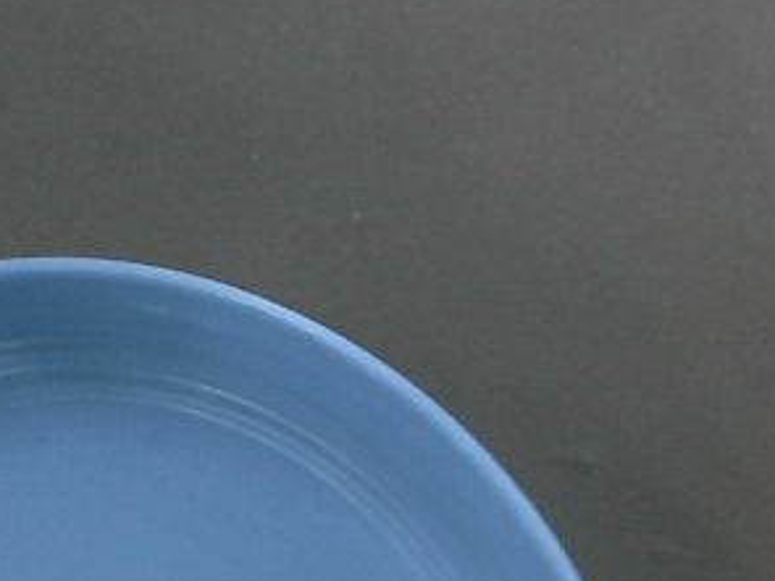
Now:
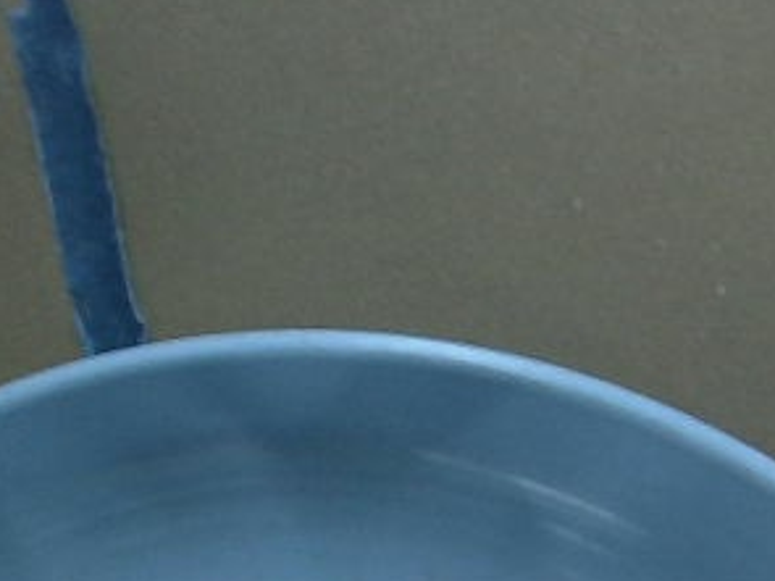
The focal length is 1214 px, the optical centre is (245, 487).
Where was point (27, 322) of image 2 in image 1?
out of view
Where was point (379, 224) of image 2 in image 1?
[116, 180]
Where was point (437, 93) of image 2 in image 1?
[153, 81]
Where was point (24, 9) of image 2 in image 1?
out of view
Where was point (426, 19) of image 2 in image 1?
[144, 27]
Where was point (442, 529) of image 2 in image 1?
[155, 396]
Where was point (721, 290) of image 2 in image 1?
[355, 214]
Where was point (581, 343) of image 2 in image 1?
[259, 258]
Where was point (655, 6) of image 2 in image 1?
[304, 7]
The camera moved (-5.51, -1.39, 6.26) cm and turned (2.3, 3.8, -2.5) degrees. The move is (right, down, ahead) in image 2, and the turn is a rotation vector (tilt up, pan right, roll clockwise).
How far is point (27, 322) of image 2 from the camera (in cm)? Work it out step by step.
Match in image 1: out of view, so can't triangulate
Depth ≈ 17.1 cm
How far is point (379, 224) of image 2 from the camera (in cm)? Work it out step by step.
Match in image 1: (116, 180)
Lens distortion: small
Without the rotation = (116, 180) rotated by (-2.3, -3.8, 2.5) degrees = (48, 222)
Disparity in x = 48 - 379 = -331 px
Pixels from centre = 48 - 245 = -197 px
Depth = (focal length · move right - pixels from centre · move ahead) / disparity = (1214 · (-5.51) - (-197) · 6.26) / (-331) = (-6689.14 - (-1233.22)) / (-331) = -5455.92 / (-331) = 16.5 cm
